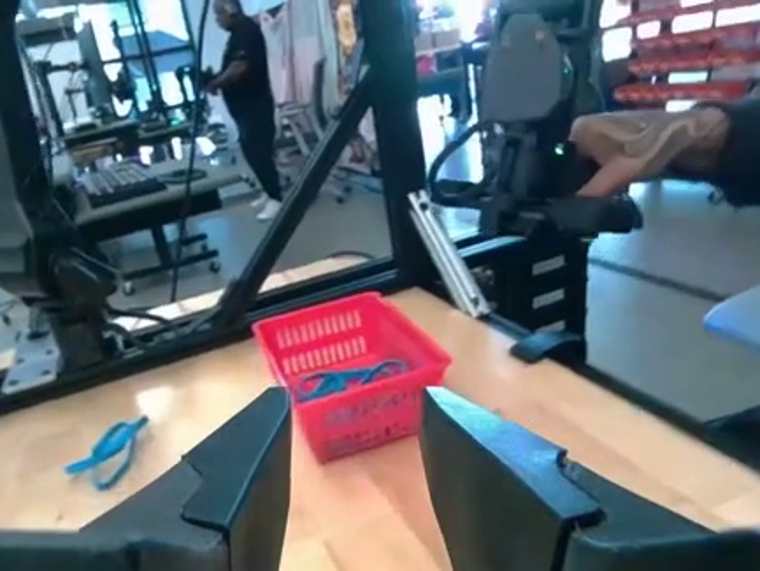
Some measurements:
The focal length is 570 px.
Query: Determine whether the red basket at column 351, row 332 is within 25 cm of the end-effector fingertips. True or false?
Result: False.
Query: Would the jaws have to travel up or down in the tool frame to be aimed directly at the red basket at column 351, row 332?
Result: Down.
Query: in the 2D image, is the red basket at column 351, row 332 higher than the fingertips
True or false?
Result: True.
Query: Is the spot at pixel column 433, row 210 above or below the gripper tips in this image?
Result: Above.
